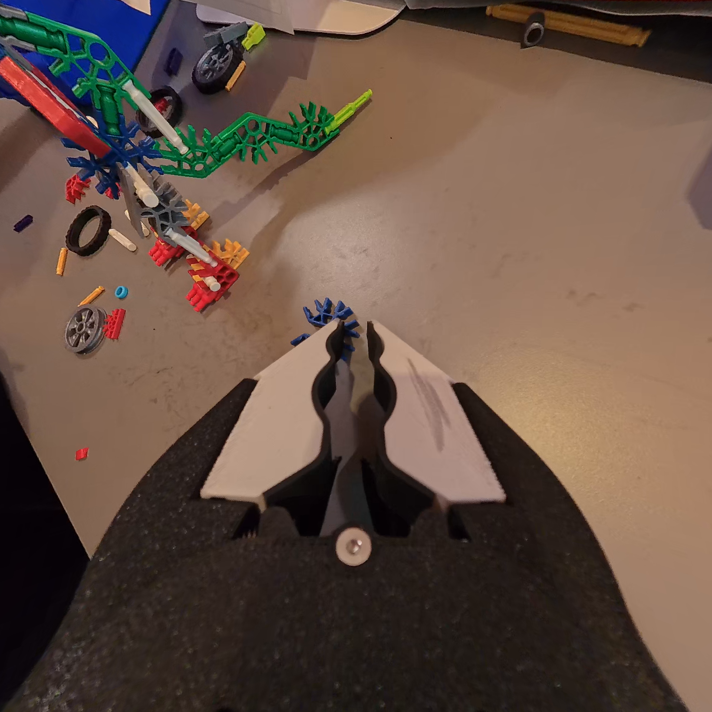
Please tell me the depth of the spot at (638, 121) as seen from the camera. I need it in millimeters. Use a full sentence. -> From the lens, the spot at (638, 121) is about 136 millimeters away.
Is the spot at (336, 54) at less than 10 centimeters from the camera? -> no
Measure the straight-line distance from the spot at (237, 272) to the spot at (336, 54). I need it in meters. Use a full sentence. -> In the real scene, the spot at (237, 272) and the spot at (336, 54) are separated by 0.171 meters, point to point.
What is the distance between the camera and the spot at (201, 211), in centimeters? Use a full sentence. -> Relative to the camera, the spot at (201, 211) sits at a depth of 21.9 centimeters.
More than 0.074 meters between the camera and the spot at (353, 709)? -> no
